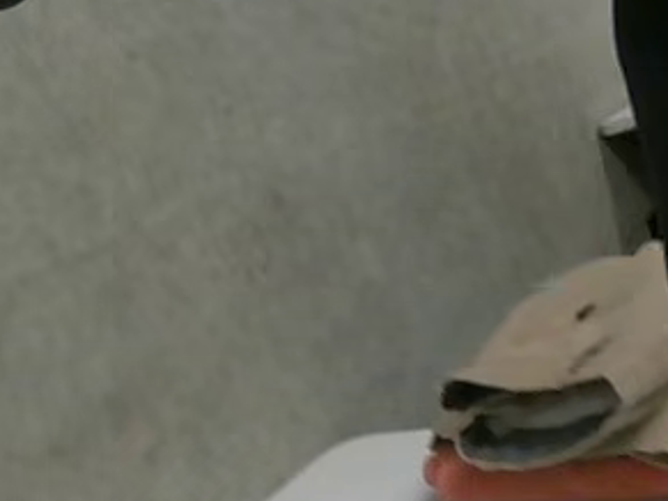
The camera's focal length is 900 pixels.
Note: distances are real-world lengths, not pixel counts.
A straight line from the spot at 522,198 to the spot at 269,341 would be 25 inches long.
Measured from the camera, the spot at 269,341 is 38 inches away.
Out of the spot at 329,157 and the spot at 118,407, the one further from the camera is the spot at 329,157.
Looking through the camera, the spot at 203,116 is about 38 inches away.
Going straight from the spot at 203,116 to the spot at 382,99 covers 13 inches.
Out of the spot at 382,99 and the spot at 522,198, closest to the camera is the spot at 382,99.
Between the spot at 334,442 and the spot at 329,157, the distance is 13 inches.
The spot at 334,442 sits 40 inches from the camera.
